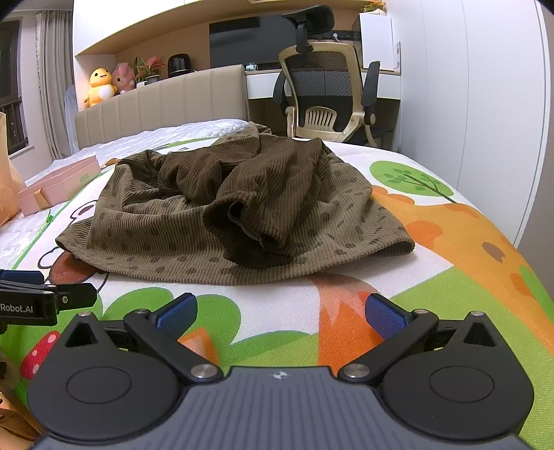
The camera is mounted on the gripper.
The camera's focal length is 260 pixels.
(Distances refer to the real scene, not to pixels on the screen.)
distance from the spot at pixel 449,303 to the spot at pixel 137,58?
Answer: 232.4 cm
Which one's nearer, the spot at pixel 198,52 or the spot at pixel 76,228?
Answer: The spot at pixel 76,228
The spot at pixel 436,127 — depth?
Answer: 92.3 cm
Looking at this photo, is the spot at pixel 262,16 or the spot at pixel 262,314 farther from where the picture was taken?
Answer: The spot at pixel 262,16
